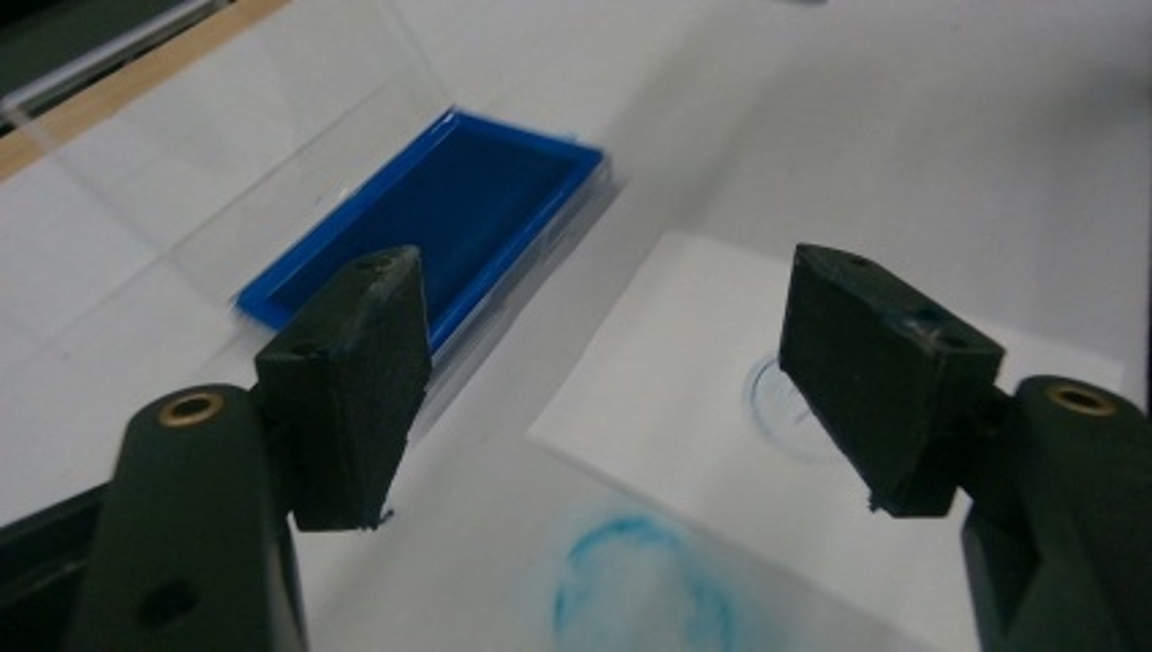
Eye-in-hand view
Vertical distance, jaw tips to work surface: 8.5 cm
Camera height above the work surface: 16.7 cm
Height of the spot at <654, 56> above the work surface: 0.0 cm
